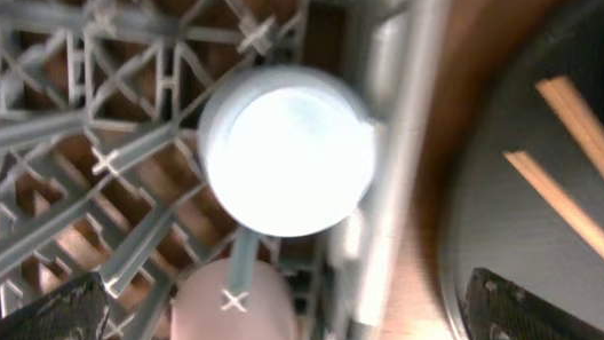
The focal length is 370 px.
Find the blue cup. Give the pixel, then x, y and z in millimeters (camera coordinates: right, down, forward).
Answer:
[286,150], at (-5, -6, 123)

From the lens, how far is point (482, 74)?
224 mm

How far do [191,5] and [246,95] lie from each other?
114 mm

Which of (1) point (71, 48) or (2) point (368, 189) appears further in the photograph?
(1) point (71, 48)

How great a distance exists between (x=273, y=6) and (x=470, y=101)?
131mm

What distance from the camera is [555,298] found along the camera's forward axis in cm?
26.6

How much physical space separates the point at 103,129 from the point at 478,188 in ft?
0.77

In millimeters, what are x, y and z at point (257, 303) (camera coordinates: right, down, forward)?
(-23, 69, 192)

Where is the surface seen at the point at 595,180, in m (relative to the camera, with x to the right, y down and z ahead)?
(0.187, 0.006, 0.241)

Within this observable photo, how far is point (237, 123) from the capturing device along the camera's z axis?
11.9 centimetres

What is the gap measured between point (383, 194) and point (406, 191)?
0.379 ft

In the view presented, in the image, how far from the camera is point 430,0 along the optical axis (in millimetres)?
116

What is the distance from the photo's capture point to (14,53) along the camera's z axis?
0.649ft

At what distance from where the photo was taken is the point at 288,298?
0.736ft

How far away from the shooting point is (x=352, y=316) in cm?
15.4

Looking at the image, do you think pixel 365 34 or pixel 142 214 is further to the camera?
pixel 142 214

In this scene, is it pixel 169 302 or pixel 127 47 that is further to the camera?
pixel 169 302

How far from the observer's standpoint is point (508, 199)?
243 mm
